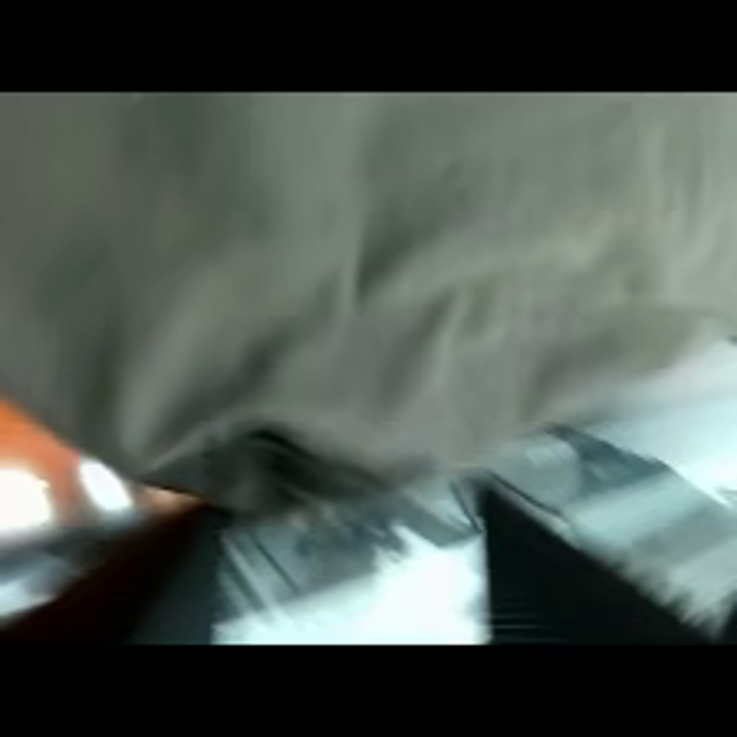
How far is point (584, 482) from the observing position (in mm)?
316

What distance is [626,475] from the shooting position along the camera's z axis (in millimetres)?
335

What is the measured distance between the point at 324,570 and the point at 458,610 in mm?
77

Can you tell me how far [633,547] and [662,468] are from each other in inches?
1.86

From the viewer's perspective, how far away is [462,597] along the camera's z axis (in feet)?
0.942

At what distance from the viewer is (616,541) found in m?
0.361

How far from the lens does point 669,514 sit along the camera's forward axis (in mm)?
385

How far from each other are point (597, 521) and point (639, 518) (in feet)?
0.130

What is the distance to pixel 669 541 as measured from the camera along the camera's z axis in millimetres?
401

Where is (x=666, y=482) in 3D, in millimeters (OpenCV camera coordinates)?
(148, 46, 363)

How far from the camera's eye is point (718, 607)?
49.6 cm

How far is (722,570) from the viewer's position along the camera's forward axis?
0.467 meters

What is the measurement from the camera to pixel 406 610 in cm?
27.1

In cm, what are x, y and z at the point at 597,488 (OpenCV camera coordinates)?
(10.4, 4.4, 32.5)

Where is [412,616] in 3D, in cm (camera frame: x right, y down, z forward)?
(2.4, 8.2, 27.5)
